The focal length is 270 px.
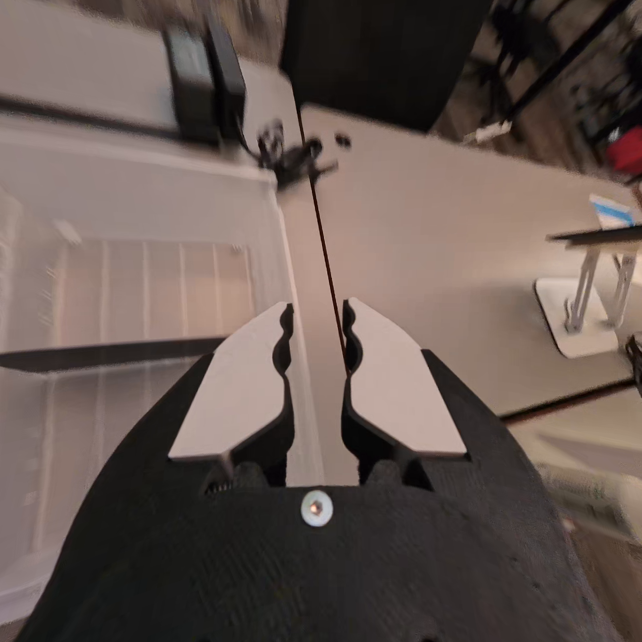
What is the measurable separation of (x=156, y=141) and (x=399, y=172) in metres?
0.40

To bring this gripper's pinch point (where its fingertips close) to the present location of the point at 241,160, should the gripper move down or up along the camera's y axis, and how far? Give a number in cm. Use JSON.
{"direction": "up", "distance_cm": 21.2}

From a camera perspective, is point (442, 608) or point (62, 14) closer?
point (442, 608)

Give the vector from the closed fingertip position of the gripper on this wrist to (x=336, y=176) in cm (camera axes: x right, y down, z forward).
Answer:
(2.6, -23.2, 30.3)

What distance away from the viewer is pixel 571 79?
3.06 meters

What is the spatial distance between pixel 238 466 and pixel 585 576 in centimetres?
198.6

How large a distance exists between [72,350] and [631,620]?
90.58 inches

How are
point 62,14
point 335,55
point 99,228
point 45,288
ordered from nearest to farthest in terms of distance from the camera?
point 45,288 < point 99,228 < point 62,14 < point 335,55

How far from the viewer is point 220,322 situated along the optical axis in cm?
29.8

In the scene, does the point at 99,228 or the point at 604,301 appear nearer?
the point at 99,228

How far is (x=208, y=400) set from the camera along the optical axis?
0.08 meters

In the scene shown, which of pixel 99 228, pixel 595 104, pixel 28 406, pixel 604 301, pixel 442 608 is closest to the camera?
pixel 442 608

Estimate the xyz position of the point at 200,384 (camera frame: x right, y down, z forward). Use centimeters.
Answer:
(-3.7, 1.9, 8.2)

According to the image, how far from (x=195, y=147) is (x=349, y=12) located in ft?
1.40

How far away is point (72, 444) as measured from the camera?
0.737 feet

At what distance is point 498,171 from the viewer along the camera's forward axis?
0.66 meters

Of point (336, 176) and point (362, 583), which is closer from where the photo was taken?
point (362, 583)

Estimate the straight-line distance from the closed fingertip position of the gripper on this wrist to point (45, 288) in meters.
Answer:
0.27

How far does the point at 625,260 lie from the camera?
575 millimetres

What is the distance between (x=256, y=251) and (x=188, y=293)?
0.09 m

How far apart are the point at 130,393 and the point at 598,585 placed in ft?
6.70

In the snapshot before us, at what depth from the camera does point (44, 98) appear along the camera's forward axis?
0.30 m

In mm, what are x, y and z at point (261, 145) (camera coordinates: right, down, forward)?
(-80, -235, 361)

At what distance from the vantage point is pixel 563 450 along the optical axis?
46.3cm

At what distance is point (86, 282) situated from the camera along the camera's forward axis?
0.26m

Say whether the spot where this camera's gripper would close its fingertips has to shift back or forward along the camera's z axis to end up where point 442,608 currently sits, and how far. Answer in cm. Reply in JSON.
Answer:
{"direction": "back", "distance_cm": 10.6}

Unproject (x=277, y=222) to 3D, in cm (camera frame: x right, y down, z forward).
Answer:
(-4.0, -9.0, 24.8)
